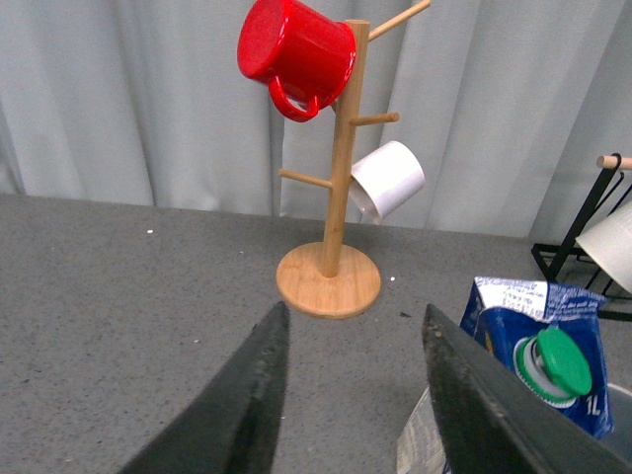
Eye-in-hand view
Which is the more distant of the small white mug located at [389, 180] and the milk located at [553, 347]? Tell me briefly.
The small white mug, by depth.
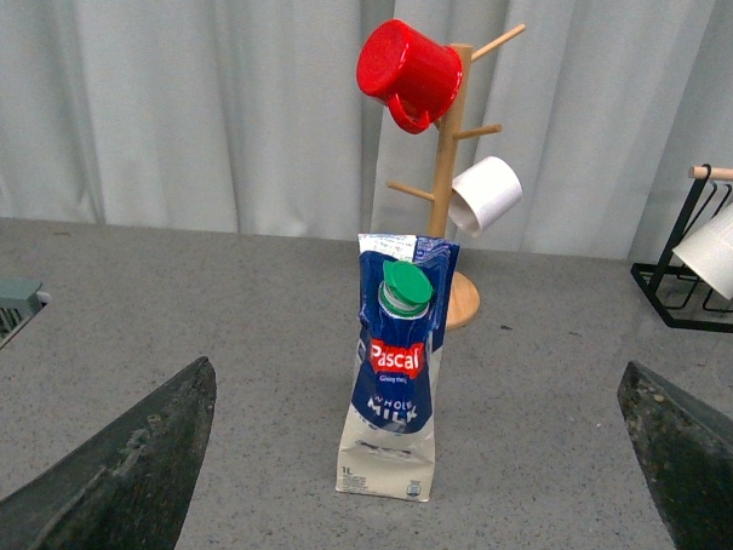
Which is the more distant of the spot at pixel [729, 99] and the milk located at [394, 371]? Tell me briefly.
The spot at pixel [729, 99], by depth.
